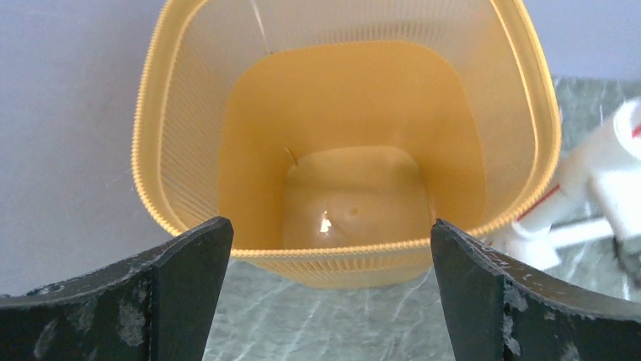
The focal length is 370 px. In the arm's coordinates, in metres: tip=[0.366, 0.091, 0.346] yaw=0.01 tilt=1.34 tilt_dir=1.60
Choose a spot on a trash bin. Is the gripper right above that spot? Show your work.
Trash bin: at (346, 120)
Where the gripper would land: (338, 250)
Error right in the image ≈ -0.012 m, after correcting for the viewing angle (in raw pixels, the point is right of the landing spot)
Error up in the image ≈ 0.227 m
Image right, in the arm's axes = (cos(yaw), sin(yaw)) = (cos(0.01), sin(0.01)) = (1.000, 0.010)
Image up, in the arm's axes = (-sin(yaw), cos(yaw)) = (-0.010, 1.000)
Move = error right × image right + error up × image up = -0.012 × (1.000, 0.010) + 0.227 × (-0.010, 1.000) = (-0.014, 0.227) m
Target = tip + move = (0.366, 0.091) + (-0.014, 0.227) = (0.352, 0.318) m
Length of the move = √((-0.014)² + 0.227²) = 0.227 m
Lined up (within 0.02 m)? 0.227 ≥ 0.02, so no
